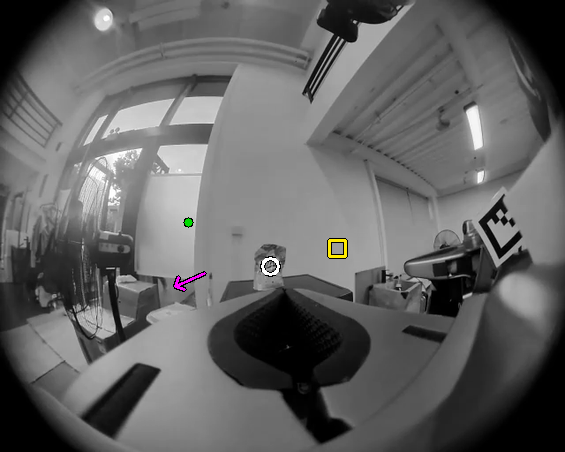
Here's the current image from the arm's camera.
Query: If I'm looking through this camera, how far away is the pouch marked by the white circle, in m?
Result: about 0.8 m
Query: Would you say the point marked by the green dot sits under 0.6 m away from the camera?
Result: no
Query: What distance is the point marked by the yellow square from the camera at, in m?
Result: about 1.5 m
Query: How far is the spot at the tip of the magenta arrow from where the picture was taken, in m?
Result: about 1.3 m
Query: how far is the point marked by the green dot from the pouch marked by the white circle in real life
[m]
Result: about 1.3 m
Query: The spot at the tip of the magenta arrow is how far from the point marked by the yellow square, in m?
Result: about 2.0 m
